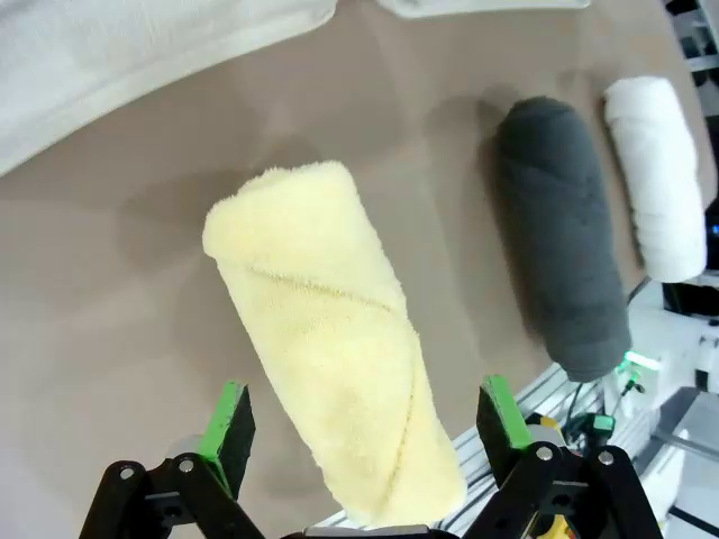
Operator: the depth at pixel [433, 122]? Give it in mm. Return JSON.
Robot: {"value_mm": 270}
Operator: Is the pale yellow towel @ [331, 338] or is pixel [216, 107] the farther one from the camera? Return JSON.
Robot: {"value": "pixel [216, 107]"}
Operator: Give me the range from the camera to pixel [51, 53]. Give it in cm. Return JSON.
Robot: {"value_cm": 10.7}
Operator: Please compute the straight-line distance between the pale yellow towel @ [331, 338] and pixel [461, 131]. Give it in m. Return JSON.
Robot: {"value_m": 0.187}
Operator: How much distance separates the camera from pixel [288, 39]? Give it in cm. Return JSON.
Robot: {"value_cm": 22.7}
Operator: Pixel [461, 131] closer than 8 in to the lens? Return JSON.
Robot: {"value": false}
